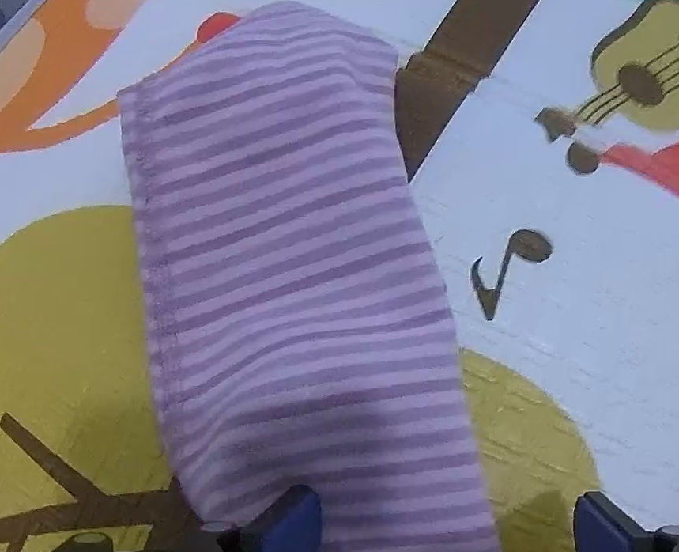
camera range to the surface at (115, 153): 0.221 meters
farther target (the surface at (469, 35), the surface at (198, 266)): The surface at (469, 35)
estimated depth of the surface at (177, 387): 0.156 meters
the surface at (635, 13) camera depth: 0.270 meters
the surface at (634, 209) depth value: 0.203 meters
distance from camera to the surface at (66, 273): 0.202 meters
